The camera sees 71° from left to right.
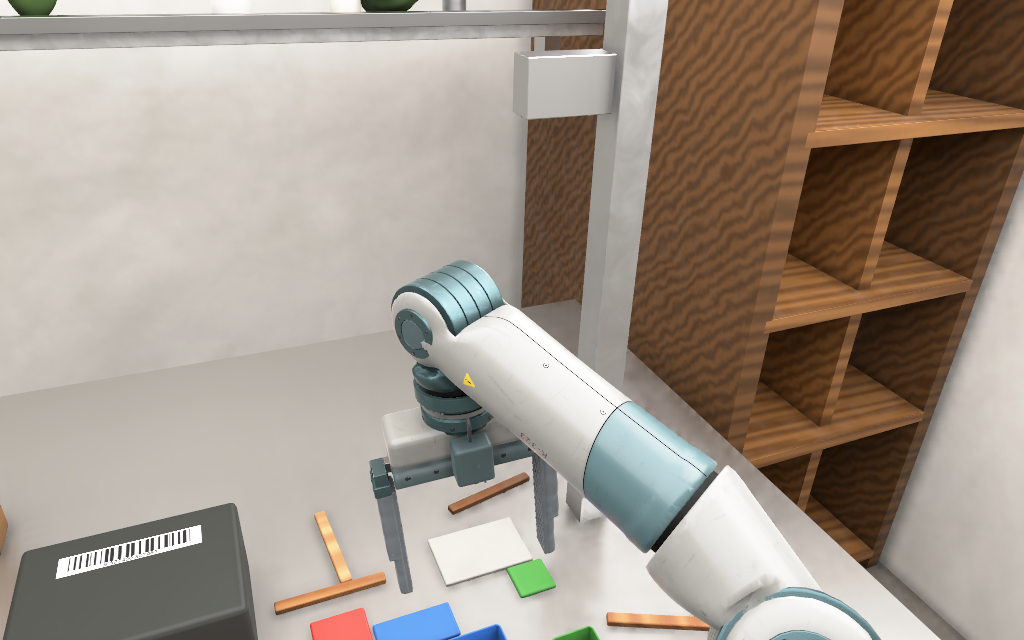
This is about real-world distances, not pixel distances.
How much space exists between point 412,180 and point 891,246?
1591 millimetres

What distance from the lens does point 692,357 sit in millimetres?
1866

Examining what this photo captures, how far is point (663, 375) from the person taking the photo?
2.010 meters

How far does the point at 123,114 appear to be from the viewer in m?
2.191

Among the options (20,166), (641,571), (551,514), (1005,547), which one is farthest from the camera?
(20,166)

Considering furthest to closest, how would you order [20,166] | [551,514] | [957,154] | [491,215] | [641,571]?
[491,215]
[20,166]
[957,154]
[641,571]
[551,514]

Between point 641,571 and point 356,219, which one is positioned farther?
point 356,219

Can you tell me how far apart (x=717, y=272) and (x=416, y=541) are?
933 millimetres

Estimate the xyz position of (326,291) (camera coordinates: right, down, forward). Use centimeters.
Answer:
(-69.7, -10.7, 270.9)

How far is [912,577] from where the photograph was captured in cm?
229.7

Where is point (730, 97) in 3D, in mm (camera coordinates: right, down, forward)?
(477, -485, 1573)

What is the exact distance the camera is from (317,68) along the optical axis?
92.33 inches

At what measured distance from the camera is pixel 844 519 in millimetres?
2433

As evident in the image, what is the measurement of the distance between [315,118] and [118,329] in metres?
0.991

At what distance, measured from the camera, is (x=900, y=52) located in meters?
1.587

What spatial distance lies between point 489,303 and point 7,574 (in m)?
1.147

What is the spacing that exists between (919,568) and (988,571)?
240 mm

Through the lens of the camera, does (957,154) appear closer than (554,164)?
Yes

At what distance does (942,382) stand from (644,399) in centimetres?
96.7

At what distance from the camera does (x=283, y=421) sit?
1.602 meters

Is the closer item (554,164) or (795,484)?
(795,484)

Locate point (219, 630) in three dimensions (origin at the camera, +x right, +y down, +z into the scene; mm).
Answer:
(-398, 423, 982)

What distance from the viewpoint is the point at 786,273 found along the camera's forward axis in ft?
6.174
